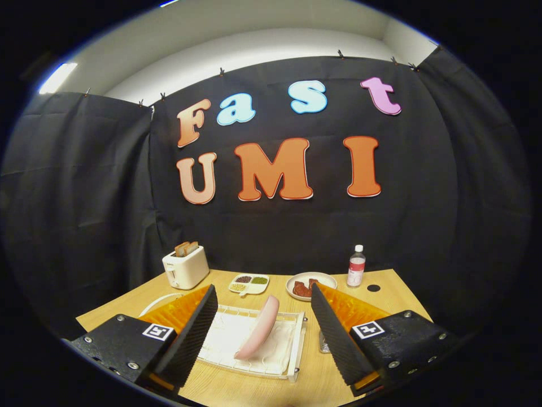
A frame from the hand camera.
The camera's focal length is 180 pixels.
Distance of the spot at 144,136 from the lens? I need it in inches.
About 39.5 inches.

Who is nearer to the camera, the spot at 176,278 or the spot at 267,85?
The spot at 176,278, it seems.

Identify whichever of the spot at 119,129 and the spot at 202,271 lies farther from the camera.
The spot at 119,129.

